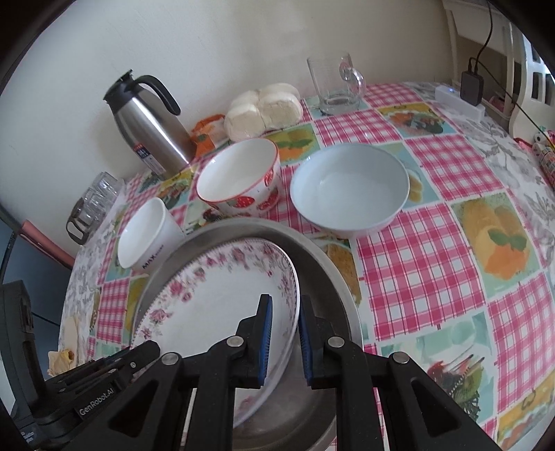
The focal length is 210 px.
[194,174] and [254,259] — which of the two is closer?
[254,259]

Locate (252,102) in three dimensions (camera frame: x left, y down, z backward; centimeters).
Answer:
(5.5, -26.8, -33.4)

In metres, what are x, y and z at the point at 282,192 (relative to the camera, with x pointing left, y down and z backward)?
(-0.001, -0.071, -0.283)

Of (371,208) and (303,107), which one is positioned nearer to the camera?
(371,208)

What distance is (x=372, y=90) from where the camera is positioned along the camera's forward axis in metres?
0.357

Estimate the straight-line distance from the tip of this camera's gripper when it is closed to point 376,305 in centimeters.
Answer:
10.0

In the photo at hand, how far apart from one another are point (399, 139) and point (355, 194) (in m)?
0.155

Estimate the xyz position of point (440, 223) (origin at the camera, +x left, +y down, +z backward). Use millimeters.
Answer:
(-174, -23, -186)

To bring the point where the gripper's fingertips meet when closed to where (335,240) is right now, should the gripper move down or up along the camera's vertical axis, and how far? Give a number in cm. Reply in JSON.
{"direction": "up", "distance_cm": 4.1}

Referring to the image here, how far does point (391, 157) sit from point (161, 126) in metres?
0.437

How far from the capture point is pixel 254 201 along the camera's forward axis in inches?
9.11

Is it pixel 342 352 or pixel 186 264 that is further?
pixel 186 264

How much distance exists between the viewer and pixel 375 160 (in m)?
0.200

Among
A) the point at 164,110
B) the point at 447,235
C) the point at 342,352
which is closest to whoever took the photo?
the point at 342,352

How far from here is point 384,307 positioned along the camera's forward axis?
17.3 cm

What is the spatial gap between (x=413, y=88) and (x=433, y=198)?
34.9 centimetres

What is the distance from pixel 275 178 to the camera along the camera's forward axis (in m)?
0.234

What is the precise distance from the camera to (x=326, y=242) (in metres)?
0.226

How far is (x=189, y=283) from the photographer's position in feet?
0.640

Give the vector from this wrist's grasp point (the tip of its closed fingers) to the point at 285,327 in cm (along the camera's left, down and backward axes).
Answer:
(-0.2, 1.9, -0.6)

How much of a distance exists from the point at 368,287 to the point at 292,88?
38.6 centimetres

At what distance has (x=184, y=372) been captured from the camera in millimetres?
65

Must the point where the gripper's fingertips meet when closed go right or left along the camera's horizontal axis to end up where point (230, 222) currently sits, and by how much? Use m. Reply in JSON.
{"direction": "left", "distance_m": 0.049}

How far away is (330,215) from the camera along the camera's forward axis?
208 mm

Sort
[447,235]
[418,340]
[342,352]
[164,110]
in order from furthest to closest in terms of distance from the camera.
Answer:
[164,110], [447,235], [418,340], [342,352]

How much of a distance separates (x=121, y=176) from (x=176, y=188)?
0.431m

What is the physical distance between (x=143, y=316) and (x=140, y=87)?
17.66 inches
